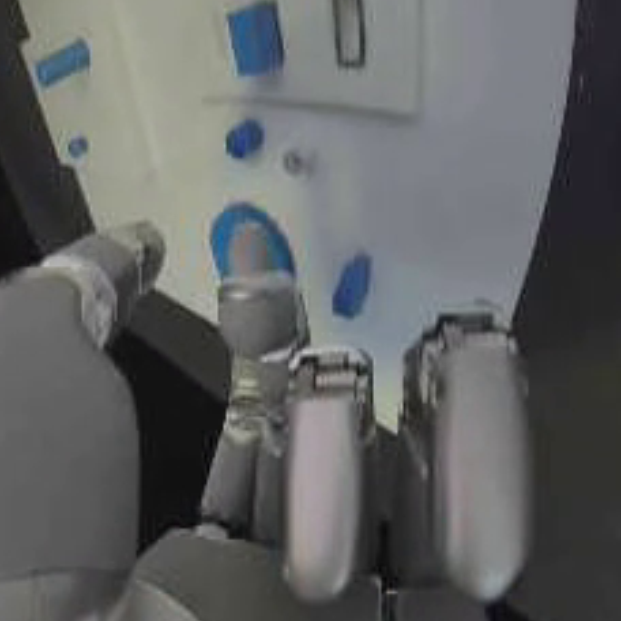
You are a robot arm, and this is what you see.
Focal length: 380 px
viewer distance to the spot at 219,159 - 20.4 centimeters
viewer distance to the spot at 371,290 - 19.7 centimeters
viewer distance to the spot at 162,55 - 17.5 centimeters
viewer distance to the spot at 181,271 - 29.4 centimeters
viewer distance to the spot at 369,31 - 12.4 centimeters
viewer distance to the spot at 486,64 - 11.5 centimeters
